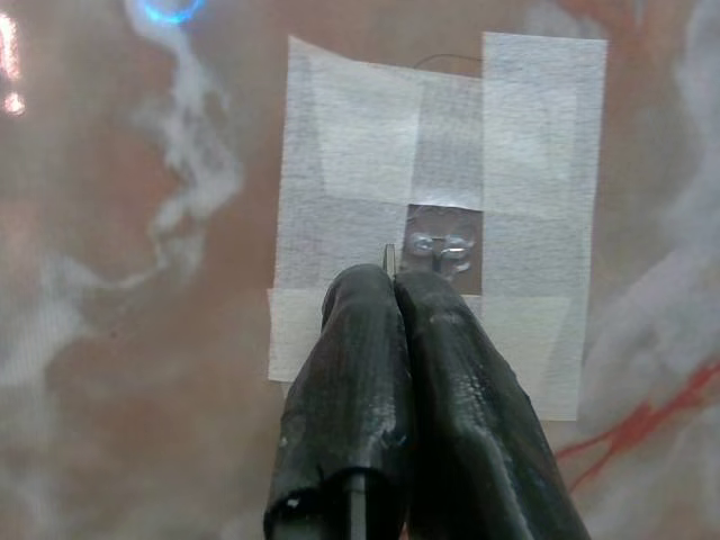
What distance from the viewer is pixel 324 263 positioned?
13.1 cm

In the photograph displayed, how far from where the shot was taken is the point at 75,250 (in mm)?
123

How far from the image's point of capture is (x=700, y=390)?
0.15 meters

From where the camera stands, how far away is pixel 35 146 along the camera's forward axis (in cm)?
11.6

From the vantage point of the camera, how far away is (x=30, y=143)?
0.380 feet

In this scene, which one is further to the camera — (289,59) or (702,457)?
(702,457)

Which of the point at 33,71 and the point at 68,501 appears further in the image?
the point at 68,501

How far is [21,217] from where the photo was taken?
0.12m

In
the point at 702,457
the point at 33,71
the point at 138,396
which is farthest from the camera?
the point at 702,457

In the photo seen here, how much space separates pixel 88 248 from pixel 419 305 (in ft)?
0.32

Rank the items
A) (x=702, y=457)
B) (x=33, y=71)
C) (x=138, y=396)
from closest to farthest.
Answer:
(x=33, y=71) → (x=138, y=396) → (x=702, y=457)

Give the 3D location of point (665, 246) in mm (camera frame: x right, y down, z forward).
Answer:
(100, -4, 145)

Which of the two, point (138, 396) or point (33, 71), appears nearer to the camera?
point (33, 71)

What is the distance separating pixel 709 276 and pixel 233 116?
0.524 ft

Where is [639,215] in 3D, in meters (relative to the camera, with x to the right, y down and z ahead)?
(0.089, -0.014, 0.140)

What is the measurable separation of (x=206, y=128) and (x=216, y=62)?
0.02m

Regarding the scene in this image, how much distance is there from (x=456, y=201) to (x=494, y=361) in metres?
0.07

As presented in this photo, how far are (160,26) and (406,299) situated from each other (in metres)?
0.09

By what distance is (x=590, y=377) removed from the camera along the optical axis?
0.474ft

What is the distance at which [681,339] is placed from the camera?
0.493 ft

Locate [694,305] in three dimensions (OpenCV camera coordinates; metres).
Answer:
(0.114, 0.015, 0.150)

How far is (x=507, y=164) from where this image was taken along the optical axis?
0.428ft
